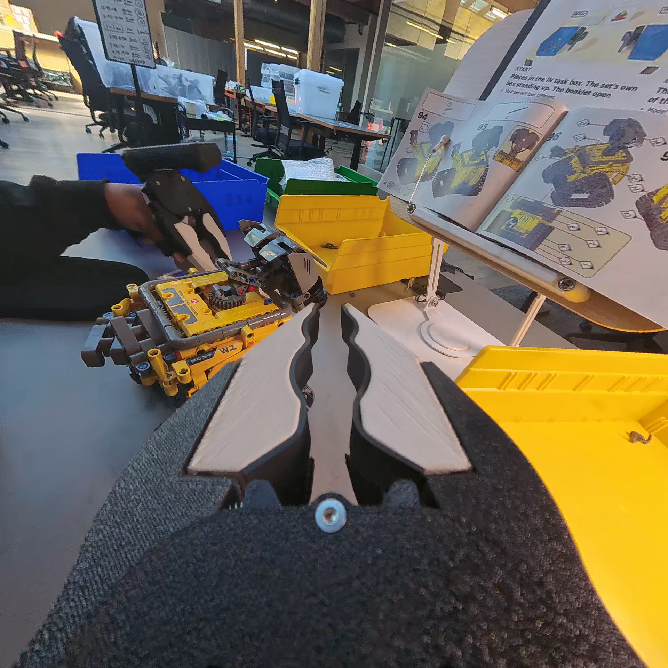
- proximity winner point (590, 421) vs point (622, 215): point (622, 215)
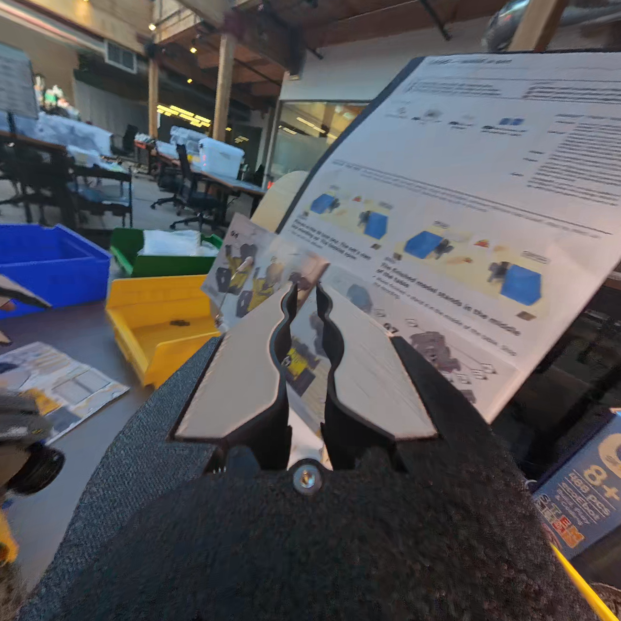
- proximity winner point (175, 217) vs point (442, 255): point (442, 255)
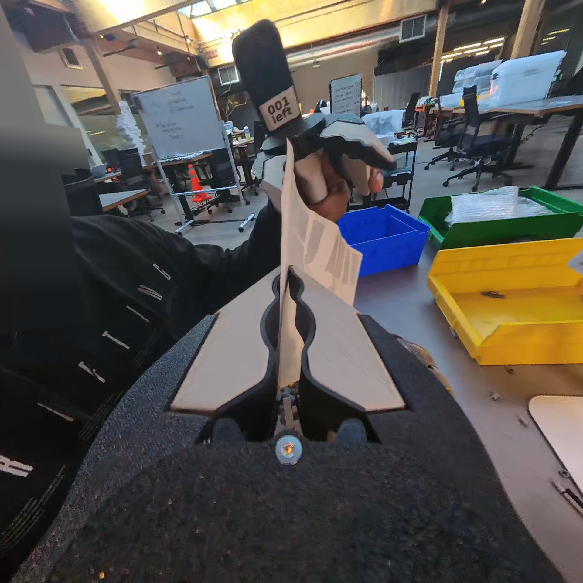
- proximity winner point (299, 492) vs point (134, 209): point (299, 492)
